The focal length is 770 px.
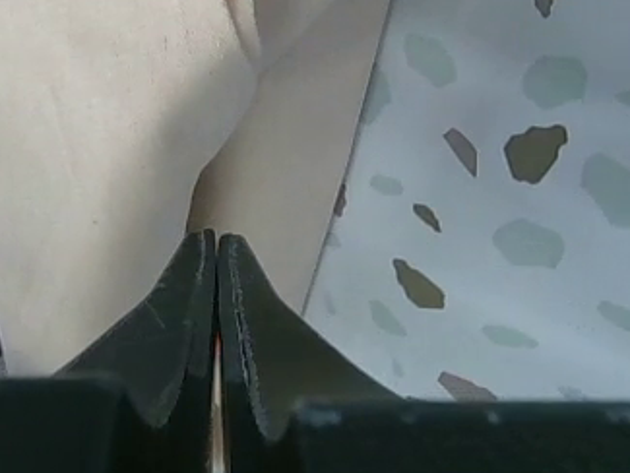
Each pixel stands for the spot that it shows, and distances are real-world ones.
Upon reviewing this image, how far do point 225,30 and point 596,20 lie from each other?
7.4cm

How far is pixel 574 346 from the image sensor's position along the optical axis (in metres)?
0.21

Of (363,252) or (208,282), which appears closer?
(208,282)

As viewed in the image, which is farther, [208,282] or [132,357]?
[208,282]

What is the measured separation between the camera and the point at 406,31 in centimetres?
18.9

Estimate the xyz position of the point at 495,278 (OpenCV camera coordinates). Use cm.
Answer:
(4.8, 1.1, 21.7)

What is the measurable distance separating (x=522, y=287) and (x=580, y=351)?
0.02 m

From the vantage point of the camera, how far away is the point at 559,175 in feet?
0.60

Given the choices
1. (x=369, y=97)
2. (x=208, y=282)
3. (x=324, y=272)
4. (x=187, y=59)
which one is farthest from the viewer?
(x=324, y=272)

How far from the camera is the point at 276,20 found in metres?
0.15

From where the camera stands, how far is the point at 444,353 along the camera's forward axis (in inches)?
9.88

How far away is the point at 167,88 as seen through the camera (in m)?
0.17

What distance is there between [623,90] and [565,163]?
0.02 metres

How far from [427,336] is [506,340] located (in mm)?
31

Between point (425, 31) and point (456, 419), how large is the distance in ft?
0.53

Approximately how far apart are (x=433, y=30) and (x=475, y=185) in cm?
4.3

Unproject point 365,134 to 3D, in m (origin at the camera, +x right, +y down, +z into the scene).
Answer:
(0.014, -0.029, 0.219)

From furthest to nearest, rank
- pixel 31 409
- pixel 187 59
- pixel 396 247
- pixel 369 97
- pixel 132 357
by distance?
pixel 396 247 > pixel 369 97 > pixel 187 59 > pixel 132 357 > pixel 31 409

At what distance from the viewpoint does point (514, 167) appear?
0.627 feet

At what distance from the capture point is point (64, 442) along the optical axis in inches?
1.28

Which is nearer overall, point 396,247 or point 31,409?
point 31,409

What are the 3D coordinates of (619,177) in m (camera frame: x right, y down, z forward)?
(0.066, -0.013, 0.174)

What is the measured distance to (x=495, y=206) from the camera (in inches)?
7.97
